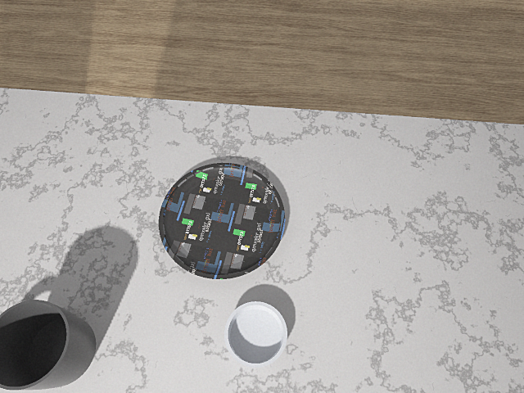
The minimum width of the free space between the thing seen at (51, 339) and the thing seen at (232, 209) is 11 cm.
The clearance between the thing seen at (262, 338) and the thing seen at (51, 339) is 13 cm.
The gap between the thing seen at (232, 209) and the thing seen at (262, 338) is 3 cm.
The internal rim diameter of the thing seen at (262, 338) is 6 cm.
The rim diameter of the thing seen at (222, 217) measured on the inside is 14 cm.
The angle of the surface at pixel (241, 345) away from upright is 90 degrees.
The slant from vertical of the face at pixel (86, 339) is 2 degrees.
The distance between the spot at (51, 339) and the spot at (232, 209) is 23 cm.
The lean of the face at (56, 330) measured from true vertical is 90 degrees.
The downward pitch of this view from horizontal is 64 degrees.
